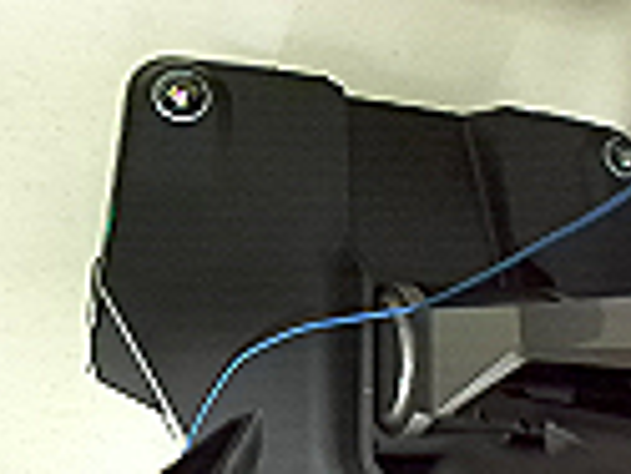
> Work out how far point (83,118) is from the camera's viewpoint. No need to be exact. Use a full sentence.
Point (83,118) lies at roughly 69 cm from the camera.
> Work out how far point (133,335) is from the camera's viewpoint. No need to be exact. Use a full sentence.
Point (133,335) lies at roughly 37 cm from the camera.
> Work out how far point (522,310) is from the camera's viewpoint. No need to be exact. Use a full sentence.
Point (522,310) lies at roughly 27 cm from the camera.
